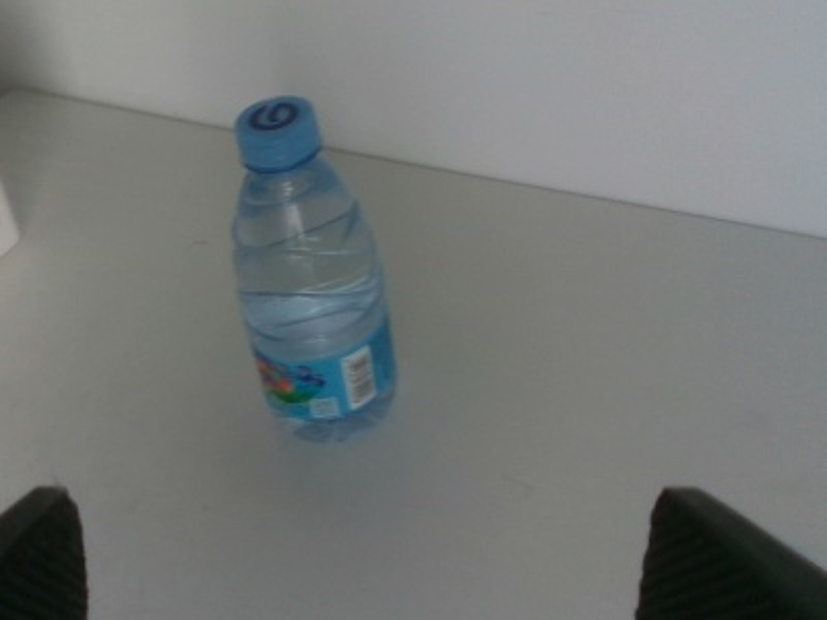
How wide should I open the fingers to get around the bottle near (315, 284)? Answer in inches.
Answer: 2.4 inches
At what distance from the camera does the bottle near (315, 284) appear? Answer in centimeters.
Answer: 38.5 centimeters
